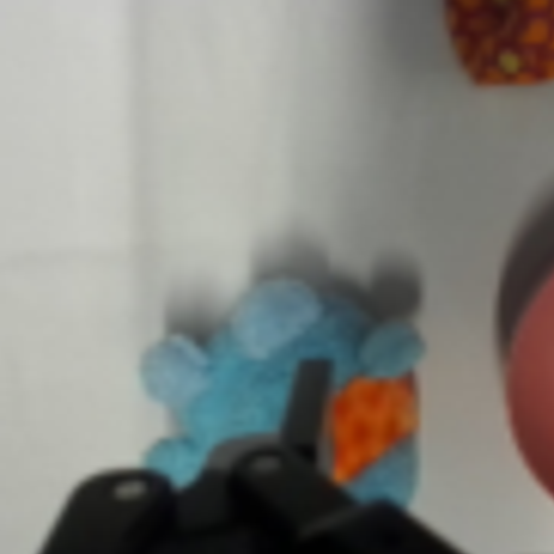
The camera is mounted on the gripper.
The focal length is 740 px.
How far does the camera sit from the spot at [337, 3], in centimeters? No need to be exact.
36
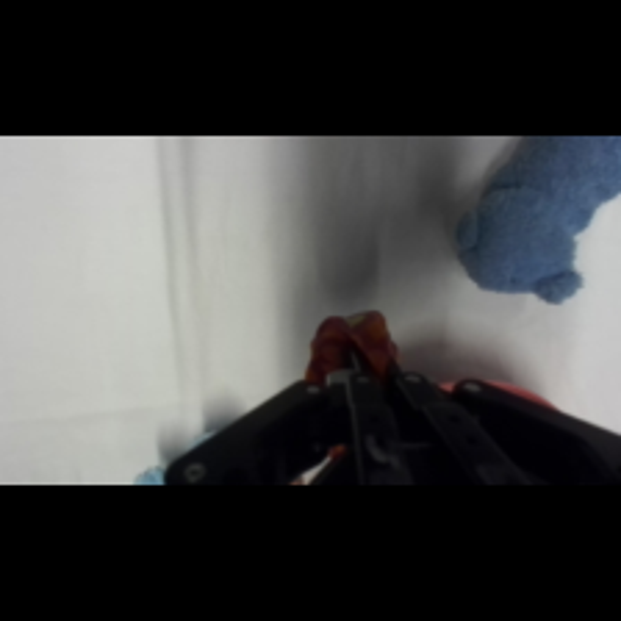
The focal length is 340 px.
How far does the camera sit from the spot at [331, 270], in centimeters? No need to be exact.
29
